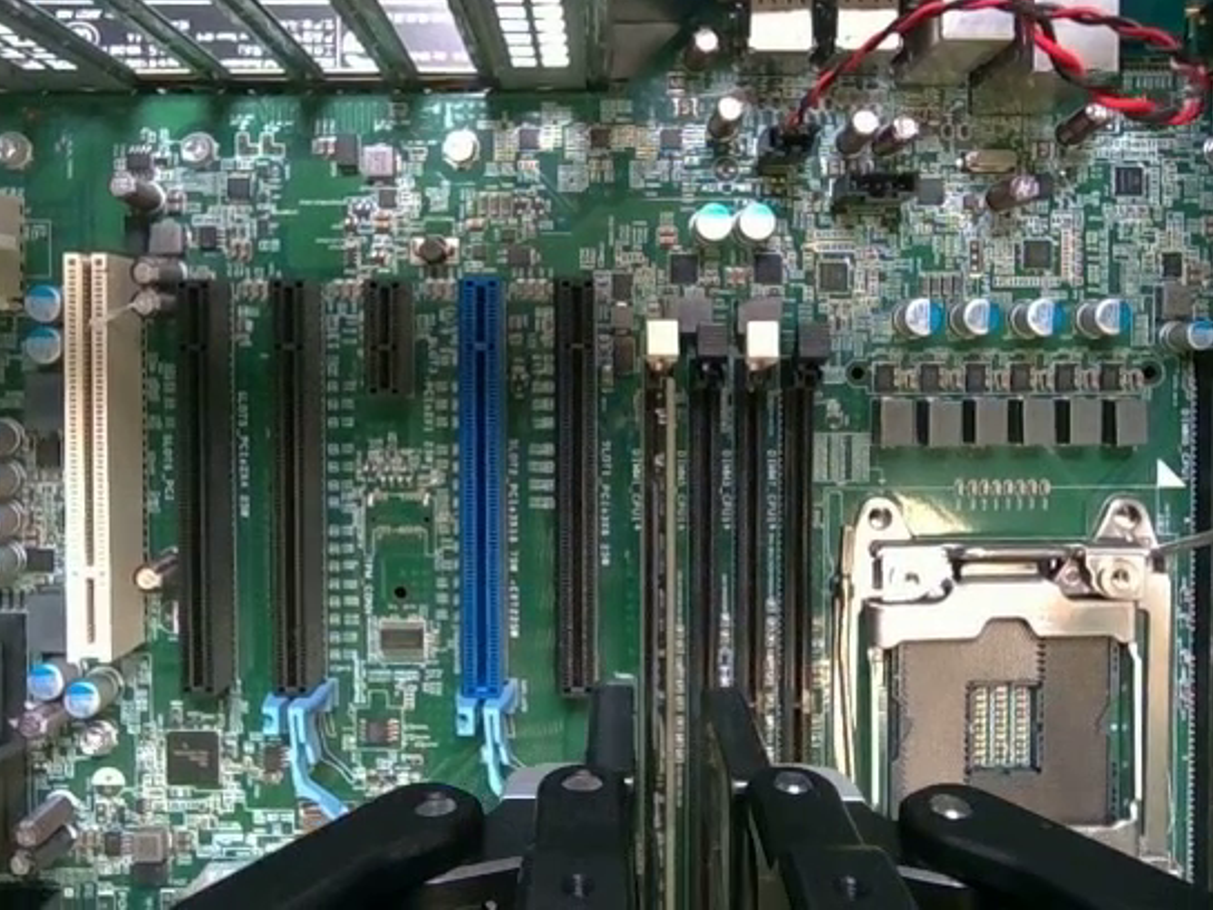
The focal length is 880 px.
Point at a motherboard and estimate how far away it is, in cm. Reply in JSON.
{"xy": [435, 413], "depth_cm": 19.6}
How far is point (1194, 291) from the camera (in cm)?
19.6
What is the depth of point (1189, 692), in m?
0.197
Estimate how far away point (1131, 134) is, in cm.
19.6
